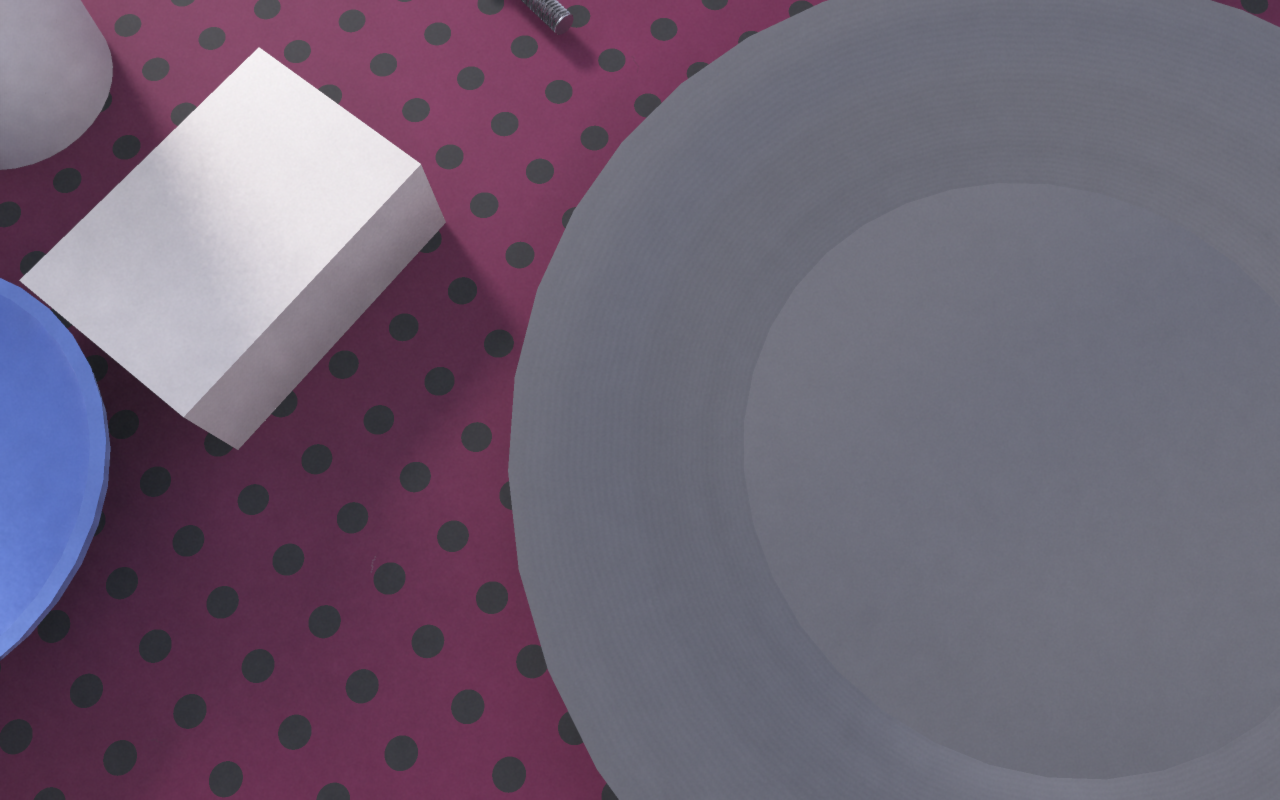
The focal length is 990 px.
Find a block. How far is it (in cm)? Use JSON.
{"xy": [241, 247], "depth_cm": 19.9}
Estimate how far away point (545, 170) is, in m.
0.232
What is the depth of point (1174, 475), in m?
0.206
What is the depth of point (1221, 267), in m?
0.219
